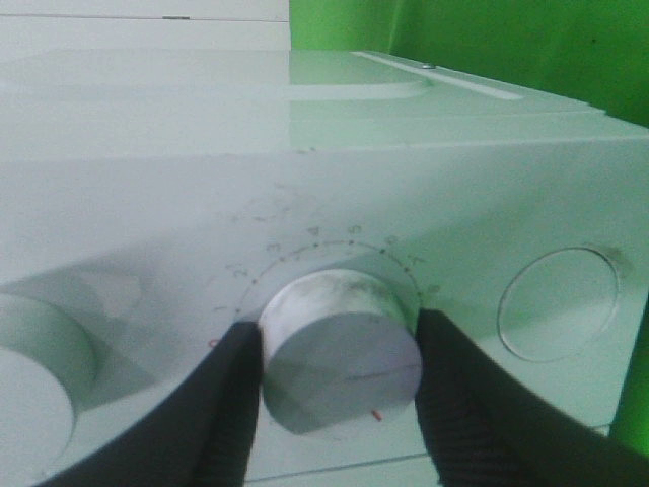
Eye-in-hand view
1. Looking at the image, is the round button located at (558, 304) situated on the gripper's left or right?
right
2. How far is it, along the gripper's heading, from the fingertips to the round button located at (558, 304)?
1.4 centimeters
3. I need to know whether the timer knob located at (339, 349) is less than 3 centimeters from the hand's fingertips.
yes
